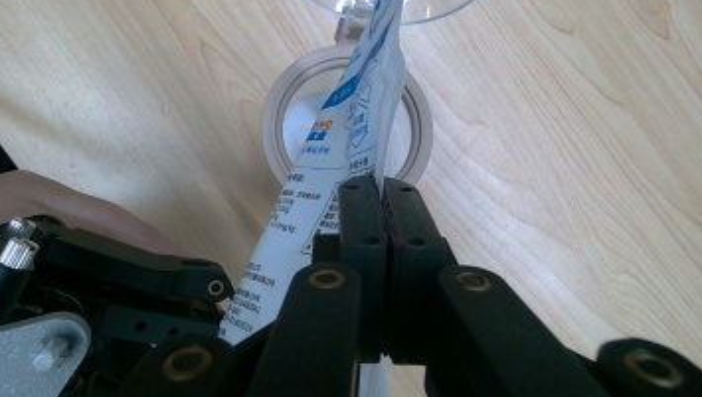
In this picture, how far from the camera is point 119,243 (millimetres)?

About 137 millimetres from the camera.

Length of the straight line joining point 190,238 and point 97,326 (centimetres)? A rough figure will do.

approx 15 centimetres

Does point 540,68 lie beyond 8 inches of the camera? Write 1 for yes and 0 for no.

1

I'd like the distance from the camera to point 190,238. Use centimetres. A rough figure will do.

Estimated at 27 centimetres.

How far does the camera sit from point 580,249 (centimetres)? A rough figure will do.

It's 31 centimetres away.

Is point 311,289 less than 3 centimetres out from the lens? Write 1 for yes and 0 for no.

0

